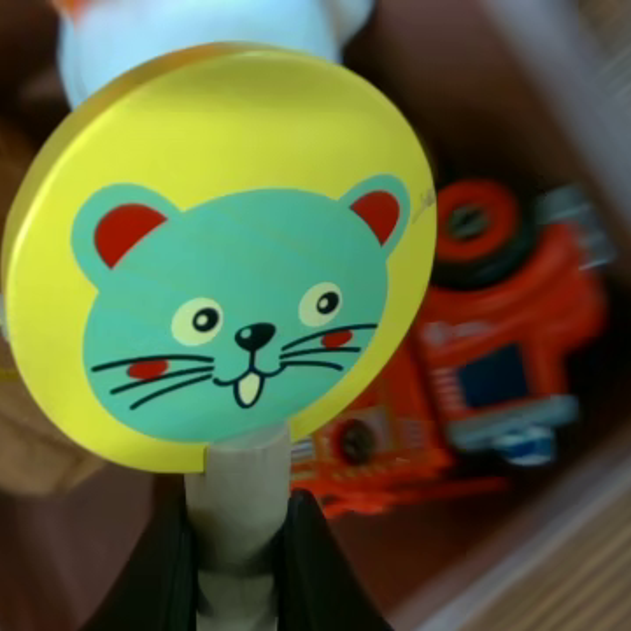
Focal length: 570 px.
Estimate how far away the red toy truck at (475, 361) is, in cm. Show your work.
Real span ≈ 9.4 cm
Endpoints: (394, 504), (574, 189)
Span in pixels = √((574 − 394)² + (504 − 189)²) = 363 px
Depth = focal length × real span / span in pixels = 570 × 9.4 / 363 = 14.8 cm
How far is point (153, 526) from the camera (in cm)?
7.8
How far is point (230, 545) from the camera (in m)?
0.080
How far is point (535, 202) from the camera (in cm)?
14.3
